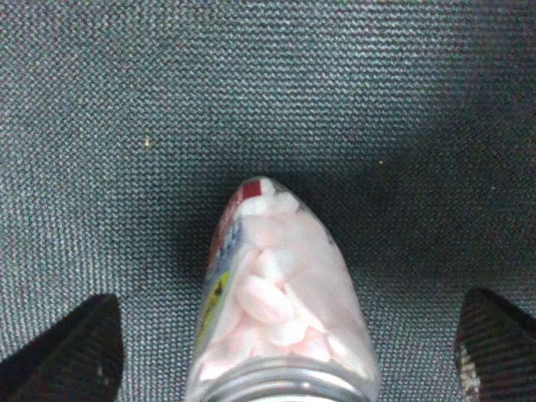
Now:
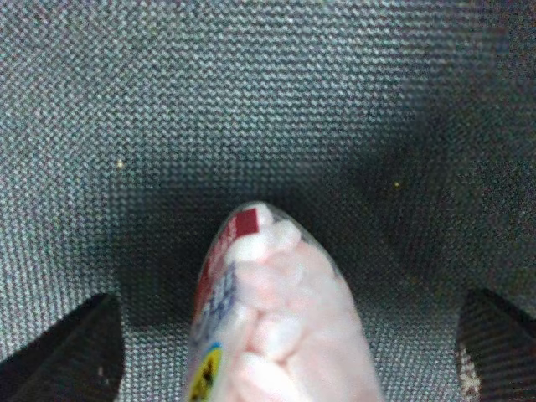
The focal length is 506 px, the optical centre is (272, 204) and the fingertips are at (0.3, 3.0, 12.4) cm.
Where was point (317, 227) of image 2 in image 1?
[314, 203]
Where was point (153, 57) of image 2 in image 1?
[176, 53]
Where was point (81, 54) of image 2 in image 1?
[118, 50]
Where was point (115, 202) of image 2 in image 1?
[142, 177]
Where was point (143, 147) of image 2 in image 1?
[166, 129]
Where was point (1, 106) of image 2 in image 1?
[51, 94]
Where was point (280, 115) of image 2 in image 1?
[280, 102]
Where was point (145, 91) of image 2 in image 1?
[169, 81]
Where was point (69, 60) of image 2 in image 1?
[109, 56]
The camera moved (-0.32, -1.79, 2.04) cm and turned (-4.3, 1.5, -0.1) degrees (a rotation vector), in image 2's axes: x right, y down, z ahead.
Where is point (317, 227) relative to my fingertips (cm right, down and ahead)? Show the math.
In image 1: (314, 203)
Lens distortion: small
Without the rotation = (314, 203) rotated by (4.3, -1.5, 0.1) degrees = (301, 165)
Parallax in y = 165 - 227 = -62 px
Pixels from centre = 165 - 204 = -39 px
Depth = (focal length · move down - pixels from centre · move ahead) / parallax = (506 · (-1.79) - (-39) · 2.04) / (-62) = (-905.74 - (-79.56)) / (-62) = -826.18 / (-62) = 13.3 cm
Right of the camera = (x - centre x) · depth / focal length = (317 - 272) · 13.3 / 506 = 1.2 cm
Down from the camera = (y - centre y) · depth / focal length = (227 - 204) · 13.3 / 506 = 0.6 cm
Offset = (right, down, depth) - fingertips = (1.2, 0.6, 13.3) - (0.3, 3.0, 12.4) = (0.9, -2.4, 0.9) cm
Between the fingers? no
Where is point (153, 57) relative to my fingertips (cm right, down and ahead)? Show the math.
In image 1: (176, 53)
Lens distortion: small
Without the rotation = (176, 53) rotated by (4.3, -1.5, 0.1) degrees = (160, 9)
Parallax in y = 9 - 57 = -48 px
Pixels from centre = 9 - 204 = -195 px
Depth = (focal length · move down - pixels from centre · move ahead) / parallax = (506 · (-1.79) - (-195) · 2.04) / (-48) = (-905.74 - (-397.8)) / (-48) = -507.94 / (-48) = 10.6 cm
Right of the camera = (x - centre x) · depth / focal length = (153 - 272) · 10.6 / 506 = -2.5 cm
Down from the camera = (y - centre y) · depth / focal length = (57 - 204) · 10.6 / 506 = -3.1 cm
Offset = (right, down, depth) - fingertips = (-2.5, -3.1, 10.6) - (0.3, 3.0, 12.4) = (-2.8, -6.1, -1.8) cm
Between the fingers? no
